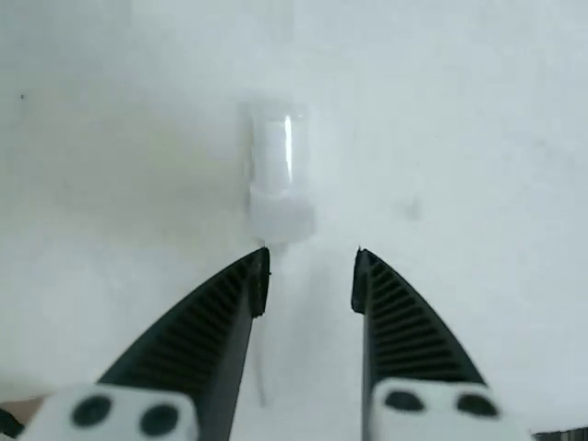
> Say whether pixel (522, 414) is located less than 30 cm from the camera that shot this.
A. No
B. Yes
B
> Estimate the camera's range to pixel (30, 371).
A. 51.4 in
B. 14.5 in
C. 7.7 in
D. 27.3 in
C
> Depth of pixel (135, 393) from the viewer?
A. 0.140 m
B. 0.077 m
B
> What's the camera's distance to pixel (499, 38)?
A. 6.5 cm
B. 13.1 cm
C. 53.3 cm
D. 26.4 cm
B
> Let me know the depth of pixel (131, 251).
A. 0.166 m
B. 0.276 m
A
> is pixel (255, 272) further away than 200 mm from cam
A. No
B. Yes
A
